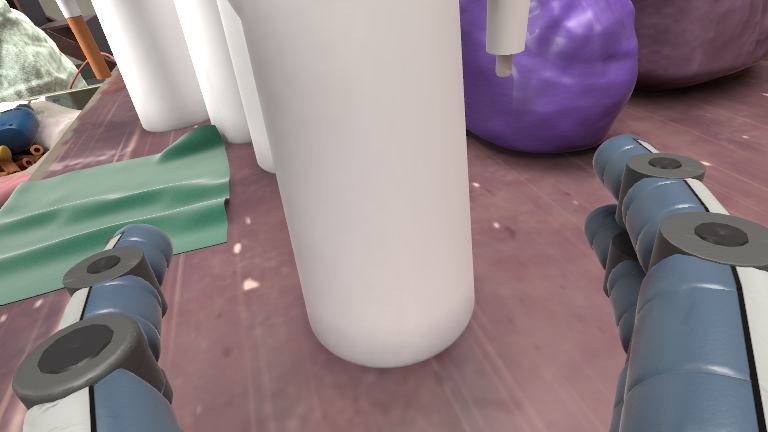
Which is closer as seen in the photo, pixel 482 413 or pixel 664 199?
pixel 664 199

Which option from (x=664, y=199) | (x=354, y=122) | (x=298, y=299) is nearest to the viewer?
(x=664, y=199)

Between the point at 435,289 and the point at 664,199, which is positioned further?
the point at 435,289

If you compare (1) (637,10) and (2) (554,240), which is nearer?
(2) (554,240)

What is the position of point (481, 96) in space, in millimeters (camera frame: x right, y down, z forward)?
(114, -139, 474)

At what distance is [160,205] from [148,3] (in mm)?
310

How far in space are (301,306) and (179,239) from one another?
173 mm

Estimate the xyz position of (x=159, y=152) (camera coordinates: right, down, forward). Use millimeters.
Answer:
(-328, -93, 592)

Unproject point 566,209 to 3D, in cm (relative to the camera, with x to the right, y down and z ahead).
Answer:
(17.5, -0.6, 38.8)

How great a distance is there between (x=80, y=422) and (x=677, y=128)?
0.603 metres

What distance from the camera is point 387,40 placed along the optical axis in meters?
0.163

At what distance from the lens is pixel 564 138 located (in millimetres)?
434

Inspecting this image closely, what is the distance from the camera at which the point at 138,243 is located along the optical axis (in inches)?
4.54

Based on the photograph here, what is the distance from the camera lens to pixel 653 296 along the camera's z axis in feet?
0.207

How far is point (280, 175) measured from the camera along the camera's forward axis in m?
0.221

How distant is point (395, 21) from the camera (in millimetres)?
160

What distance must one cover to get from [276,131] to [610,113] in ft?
1.194

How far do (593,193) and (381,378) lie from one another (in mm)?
282

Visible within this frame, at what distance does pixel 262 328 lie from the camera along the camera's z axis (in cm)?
31.1

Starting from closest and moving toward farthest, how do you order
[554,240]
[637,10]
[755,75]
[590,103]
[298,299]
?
[298,299] → [554,240] → [590,103] → [637,10] → [755,75]

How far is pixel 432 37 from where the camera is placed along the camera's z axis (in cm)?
17.3

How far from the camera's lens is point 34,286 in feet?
1.234

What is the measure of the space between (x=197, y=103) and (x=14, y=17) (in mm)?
1865
